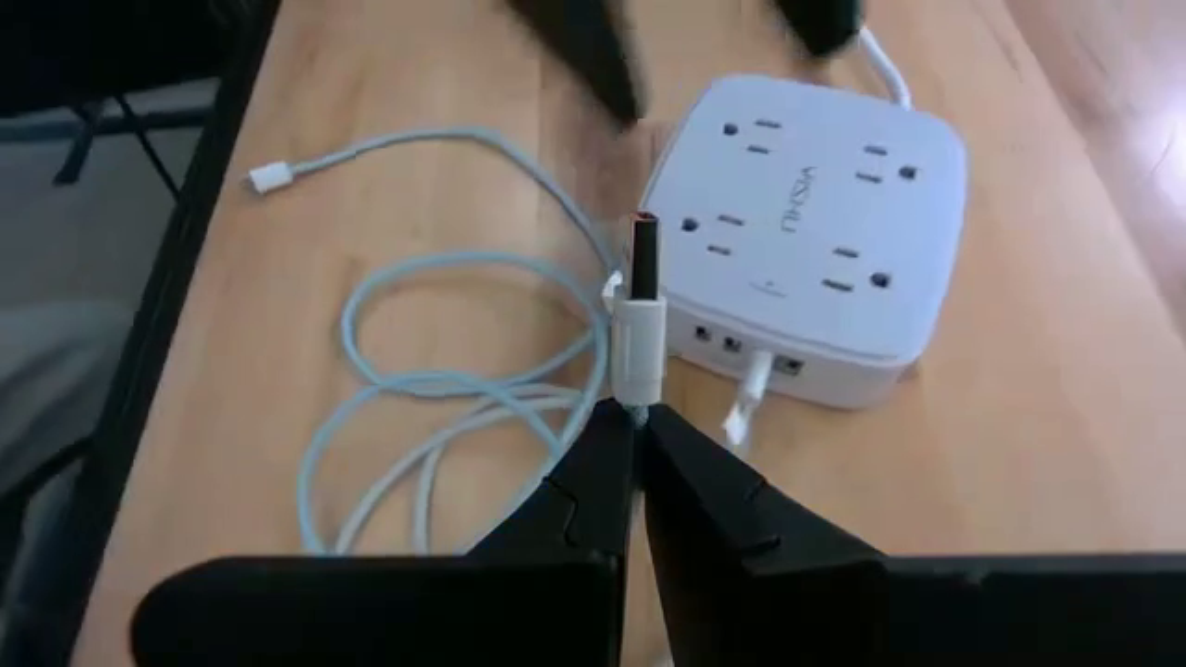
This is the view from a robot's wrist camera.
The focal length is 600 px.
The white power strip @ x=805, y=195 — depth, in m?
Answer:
In this image, the depth of the white power strip @ x=805, y=195 is roughly 0.203 meters.
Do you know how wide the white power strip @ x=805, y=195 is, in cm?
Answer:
Side to side, the width of the white power strip @ x=805, y=195 is about 9.9 centimeters.
